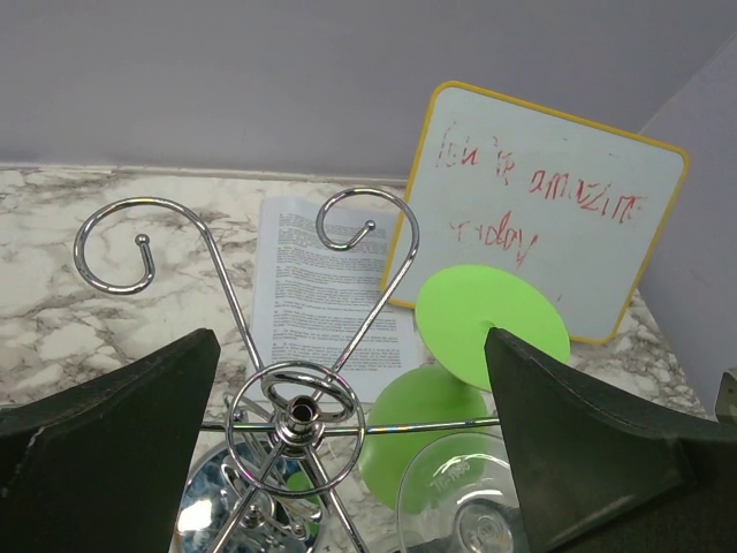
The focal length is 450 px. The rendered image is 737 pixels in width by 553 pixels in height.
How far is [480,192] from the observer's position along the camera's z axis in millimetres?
557

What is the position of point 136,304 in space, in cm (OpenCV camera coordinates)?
(-27.5, 2.6, 52.3)

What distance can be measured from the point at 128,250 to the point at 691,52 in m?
0.844

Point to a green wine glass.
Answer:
(489, 323)

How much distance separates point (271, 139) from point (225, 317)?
270mm

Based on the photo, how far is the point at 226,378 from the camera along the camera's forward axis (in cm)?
50.6

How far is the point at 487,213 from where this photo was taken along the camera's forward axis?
56.7cm

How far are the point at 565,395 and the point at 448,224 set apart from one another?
48.8cm

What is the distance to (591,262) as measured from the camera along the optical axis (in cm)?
60.3

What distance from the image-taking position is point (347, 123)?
2.135 feet

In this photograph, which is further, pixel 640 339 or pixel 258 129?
pixel 640 339

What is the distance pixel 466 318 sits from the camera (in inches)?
8.46

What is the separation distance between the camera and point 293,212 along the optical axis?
2.116 feet

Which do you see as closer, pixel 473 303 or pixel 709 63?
pixel 473 303

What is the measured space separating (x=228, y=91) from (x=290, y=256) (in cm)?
22.2

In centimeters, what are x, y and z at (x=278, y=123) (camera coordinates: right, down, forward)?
(-13.1, -21.9, 62.4)

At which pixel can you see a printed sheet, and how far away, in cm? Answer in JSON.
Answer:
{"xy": [328, 294], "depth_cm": 59.6}

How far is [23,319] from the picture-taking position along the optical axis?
480mm

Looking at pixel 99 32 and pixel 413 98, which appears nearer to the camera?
pixel 99 32
